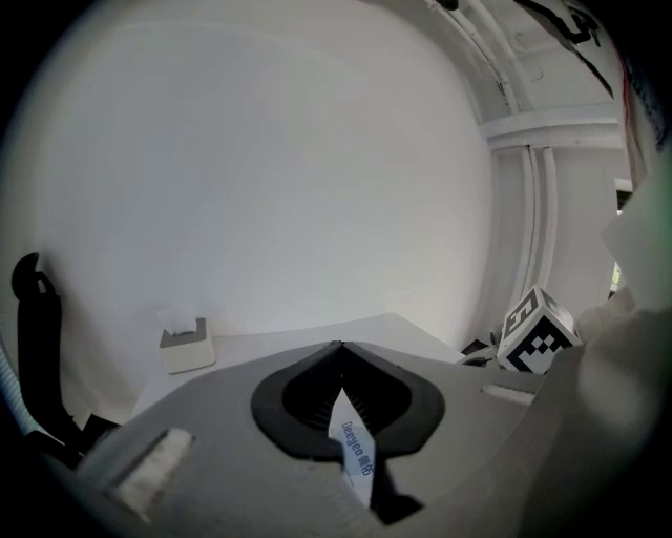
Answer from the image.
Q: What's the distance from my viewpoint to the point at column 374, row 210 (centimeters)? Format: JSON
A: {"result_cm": 50.3}
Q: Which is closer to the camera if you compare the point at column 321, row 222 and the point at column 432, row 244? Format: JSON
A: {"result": "point at column 321, row 222"}
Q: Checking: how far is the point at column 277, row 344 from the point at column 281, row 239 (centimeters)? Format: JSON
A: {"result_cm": 29.3}
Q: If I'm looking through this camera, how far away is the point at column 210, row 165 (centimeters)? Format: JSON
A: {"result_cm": 29.1}
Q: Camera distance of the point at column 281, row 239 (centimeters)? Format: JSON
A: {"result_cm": 40.6}
